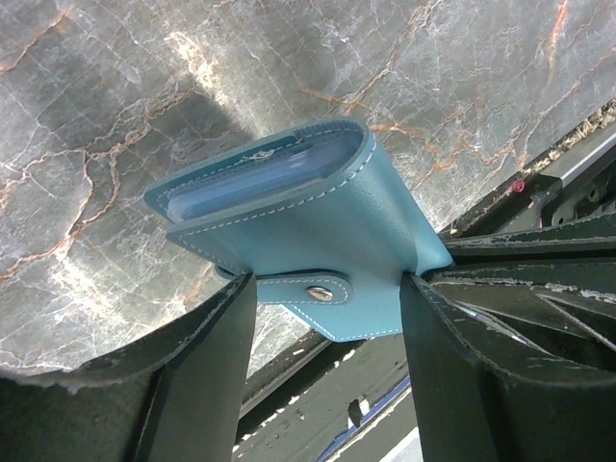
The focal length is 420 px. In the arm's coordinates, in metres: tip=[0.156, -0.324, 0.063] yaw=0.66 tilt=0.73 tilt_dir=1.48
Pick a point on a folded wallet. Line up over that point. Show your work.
Folded wallet: at (303, 212)
Spot straight below the gripper: (327, 284)
Error right in the picture ≈ -0.020 m
Error up in the picture ≈ 0.037 m
Picture right, in the arm's axes = (cos(yaw), sin(yaw)) = (cos(0.66), sin(0.66)) = (0.790, 0.613)
Picture up, in the arm's axes = (-sin(yaw), cos(yaw)) = (-0.613, 0.790)
Move = error right × picture right + error up × picture up = -0.020 × (0.790, 0.613) + 0.037 × (-0.613, 0.790) = (-0.038, 0.017) m
Goal = tip + move = (0.156, -0.324) + (-0.038, 0.017) = (0.118, -0.307) m
Length of the move = √((-0.038)² + 0.017²) = 0.042 m
Lined up to begin with (within 0.02 m)? 0.042 ≥ 0.02, so no
